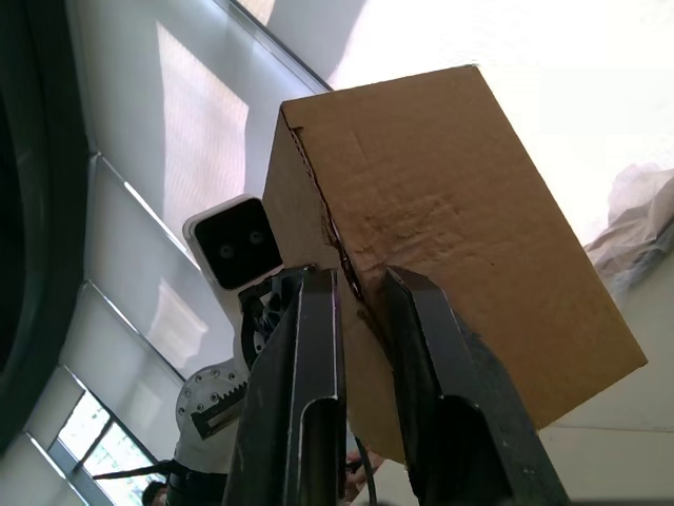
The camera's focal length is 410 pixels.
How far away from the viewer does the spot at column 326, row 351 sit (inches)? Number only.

2.7

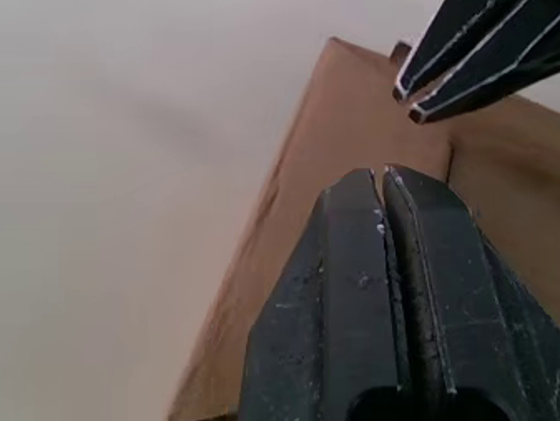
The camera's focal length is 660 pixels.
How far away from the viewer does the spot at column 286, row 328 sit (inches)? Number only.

2.6

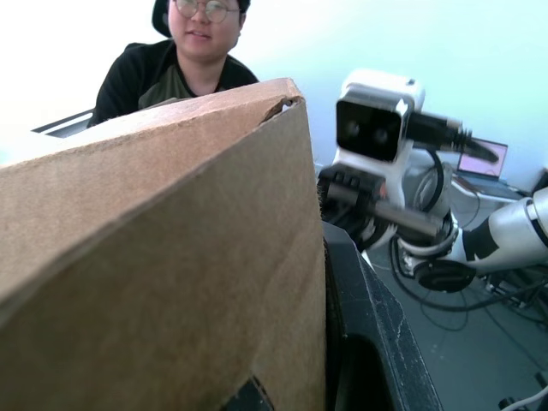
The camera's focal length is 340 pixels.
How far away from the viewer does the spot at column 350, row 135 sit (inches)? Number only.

8.3

